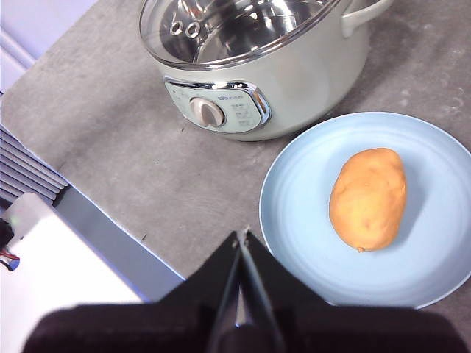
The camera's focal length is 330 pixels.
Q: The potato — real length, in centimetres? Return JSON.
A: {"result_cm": 9.1}
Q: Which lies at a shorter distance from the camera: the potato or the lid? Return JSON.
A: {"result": "potato"}
